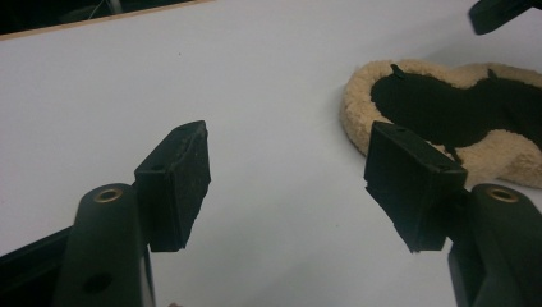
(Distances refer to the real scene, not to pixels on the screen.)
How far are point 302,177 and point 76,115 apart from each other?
0.187 meters

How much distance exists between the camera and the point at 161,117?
22.7 centimetres

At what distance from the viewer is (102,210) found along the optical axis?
2.63 inches

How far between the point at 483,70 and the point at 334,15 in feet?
0.696

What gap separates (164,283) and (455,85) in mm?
272

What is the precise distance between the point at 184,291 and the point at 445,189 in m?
0.129

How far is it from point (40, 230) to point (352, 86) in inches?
9.31

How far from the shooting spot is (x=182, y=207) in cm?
8.0

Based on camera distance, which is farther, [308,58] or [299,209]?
[308,58]

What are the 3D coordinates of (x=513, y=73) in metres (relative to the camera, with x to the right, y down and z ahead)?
(0.227, -0.074, 0.256)

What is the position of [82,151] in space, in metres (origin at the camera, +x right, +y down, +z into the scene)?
(-0.135, -0.001, 0.197)

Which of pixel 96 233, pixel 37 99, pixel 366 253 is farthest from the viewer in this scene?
pixel 37 99

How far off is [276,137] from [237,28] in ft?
0.631

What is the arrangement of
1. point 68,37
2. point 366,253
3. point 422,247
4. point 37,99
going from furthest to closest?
point 68,37, point 37,99, point 366,253, point 422,247

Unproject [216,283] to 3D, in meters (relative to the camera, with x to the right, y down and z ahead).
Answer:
(-0.028, 0.069, 0.146)

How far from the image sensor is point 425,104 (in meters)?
0.224

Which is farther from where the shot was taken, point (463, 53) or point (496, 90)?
point (463, 53)

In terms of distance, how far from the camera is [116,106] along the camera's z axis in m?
0.231

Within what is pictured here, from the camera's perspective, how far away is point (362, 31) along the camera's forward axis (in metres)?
0.367

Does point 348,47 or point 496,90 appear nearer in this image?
point 496,90

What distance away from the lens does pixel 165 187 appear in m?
0.074

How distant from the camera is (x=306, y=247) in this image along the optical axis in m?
0.163

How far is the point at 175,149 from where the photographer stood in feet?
0.278
